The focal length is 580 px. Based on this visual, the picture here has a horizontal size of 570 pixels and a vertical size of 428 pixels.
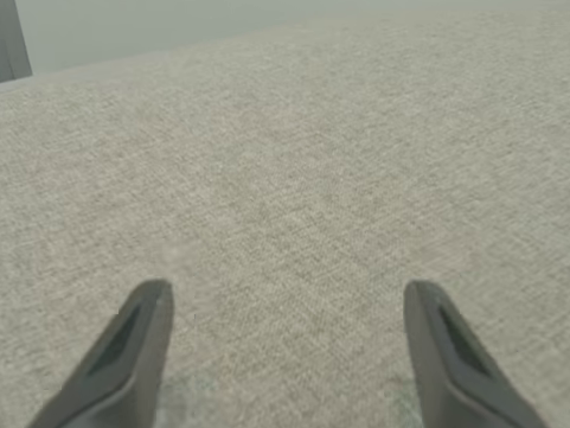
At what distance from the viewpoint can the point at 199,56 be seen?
0.287 meters

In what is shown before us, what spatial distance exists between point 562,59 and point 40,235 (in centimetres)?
24.0

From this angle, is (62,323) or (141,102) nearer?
(62,323)

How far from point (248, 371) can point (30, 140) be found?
0.130 meters

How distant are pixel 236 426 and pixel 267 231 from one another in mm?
61

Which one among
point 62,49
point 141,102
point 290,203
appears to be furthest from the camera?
point 62,49

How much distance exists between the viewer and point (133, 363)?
8.1 cm

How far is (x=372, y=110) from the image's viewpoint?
0.720ft

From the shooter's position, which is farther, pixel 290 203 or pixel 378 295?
pixel 290 203

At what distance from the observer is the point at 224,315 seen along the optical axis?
12.8 centimetres

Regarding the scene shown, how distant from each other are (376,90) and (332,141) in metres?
0.051

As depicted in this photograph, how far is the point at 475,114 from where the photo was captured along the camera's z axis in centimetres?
21.9

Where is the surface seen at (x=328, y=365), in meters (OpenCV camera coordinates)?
(0.009, 0.031, 0.117)

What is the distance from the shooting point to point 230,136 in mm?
199

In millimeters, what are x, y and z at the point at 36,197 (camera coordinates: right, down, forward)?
(-72, -5, 167)

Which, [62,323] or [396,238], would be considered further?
[396,238]

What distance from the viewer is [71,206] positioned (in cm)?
16.2

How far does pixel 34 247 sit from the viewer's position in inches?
5.75

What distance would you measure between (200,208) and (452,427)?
0.328 ft

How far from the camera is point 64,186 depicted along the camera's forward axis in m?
0.171

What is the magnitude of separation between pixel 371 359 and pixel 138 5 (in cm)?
58.0

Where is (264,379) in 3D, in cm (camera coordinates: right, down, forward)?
(-0.4, 3.3, 11.3)

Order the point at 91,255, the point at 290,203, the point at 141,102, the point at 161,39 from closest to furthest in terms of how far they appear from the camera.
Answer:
the point at 91,255
the point at 290,203
the point at 141,102
the point at 161,39
